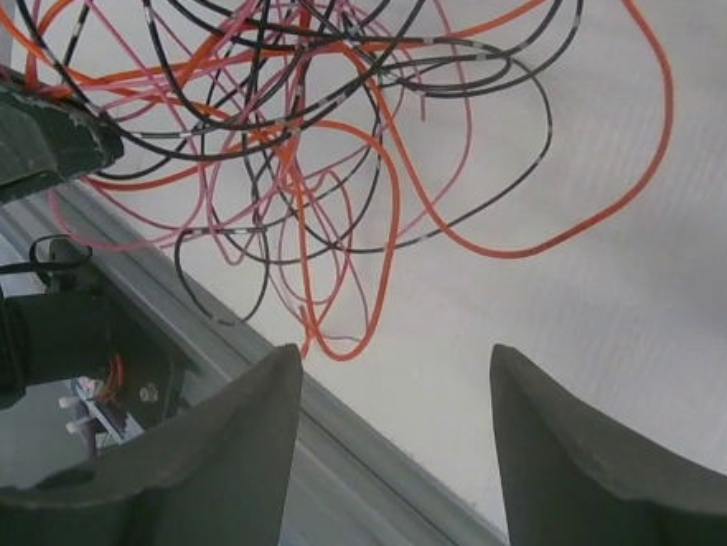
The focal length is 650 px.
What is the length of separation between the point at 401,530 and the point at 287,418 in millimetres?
197

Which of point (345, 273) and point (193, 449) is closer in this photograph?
point (193, 449)

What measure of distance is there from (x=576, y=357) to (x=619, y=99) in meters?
0.093

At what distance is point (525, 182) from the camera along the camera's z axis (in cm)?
24.4

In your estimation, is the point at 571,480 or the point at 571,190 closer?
the point at 571,480

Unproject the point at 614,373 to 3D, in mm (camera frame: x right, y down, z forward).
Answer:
(90, 36, 225)

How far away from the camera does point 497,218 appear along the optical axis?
0.832ft

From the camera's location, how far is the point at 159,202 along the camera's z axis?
0.428m

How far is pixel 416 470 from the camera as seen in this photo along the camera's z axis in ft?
0.965

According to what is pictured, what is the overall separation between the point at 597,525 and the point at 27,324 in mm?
429

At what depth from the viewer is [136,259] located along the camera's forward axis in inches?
17.84

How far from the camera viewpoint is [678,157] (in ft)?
0.673

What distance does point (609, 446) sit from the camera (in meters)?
0.085

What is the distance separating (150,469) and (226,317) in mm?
311

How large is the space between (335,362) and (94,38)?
0.313 meters

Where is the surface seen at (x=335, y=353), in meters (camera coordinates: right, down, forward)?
(-0.014, 0.040, 0.323)

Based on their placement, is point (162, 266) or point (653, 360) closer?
point (653, 360)

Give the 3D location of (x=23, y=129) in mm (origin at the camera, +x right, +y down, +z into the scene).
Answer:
(-82, -35, 159)

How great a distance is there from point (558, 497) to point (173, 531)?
4.9cm

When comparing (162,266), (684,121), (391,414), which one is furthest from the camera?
(162,266)

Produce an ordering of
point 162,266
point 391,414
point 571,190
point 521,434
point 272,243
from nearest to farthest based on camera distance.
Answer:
point 521,434 → point 571,190 → point 391,414 → point 272,243 → point 162,266

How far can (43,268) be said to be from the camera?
1.627 ft

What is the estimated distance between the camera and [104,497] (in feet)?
0.217
